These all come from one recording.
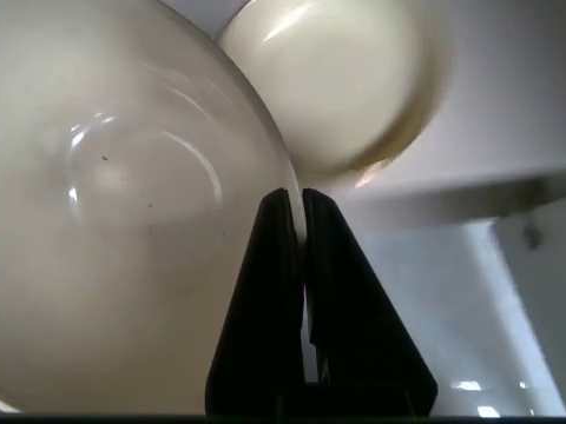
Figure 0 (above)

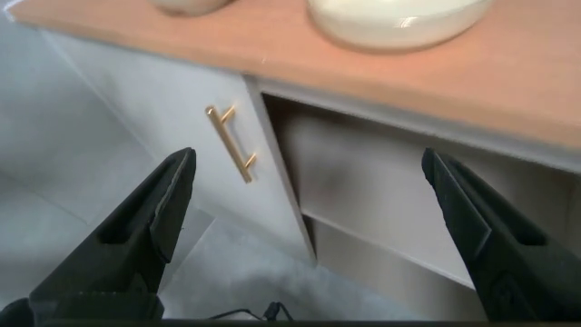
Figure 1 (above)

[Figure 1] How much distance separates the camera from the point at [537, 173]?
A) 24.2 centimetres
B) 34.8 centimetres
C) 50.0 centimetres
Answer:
C
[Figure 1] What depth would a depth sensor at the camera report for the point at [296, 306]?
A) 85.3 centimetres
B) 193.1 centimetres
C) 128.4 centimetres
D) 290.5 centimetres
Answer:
A
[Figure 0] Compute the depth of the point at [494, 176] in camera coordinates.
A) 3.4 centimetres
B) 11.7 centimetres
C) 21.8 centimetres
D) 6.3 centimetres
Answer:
C
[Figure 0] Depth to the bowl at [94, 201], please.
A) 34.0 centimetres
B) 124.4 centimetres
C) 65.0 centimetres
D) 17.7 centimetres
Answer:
D
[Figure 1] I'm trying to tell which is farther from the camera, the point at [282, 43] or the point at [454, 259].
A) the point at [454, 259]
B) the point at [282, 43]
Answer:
A
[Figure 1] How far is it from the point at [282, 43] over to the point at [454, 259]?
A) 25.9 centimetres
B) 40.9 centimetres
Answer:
B
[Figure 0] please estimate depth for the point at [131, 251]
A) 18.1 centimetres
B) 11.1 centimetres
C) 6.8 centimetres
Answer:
A
